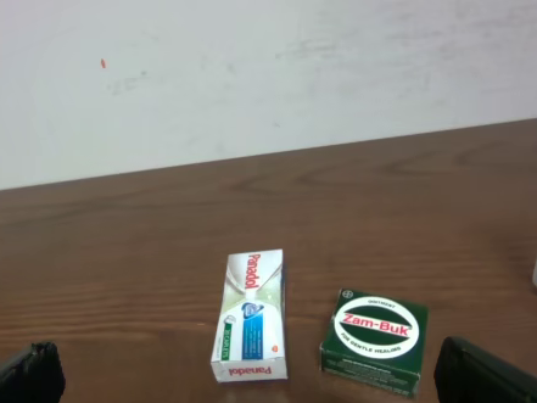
Input: Quick sanity check: is the green Zam-Buk box near x=375, y=343 closer than 6 in to the end effector tips? (yes/no)
Output: no
Input: How far does the arm still need to advance before the fingertips are even with the white Panadol box near x=251, y=318? [inches]
Output: 6.2
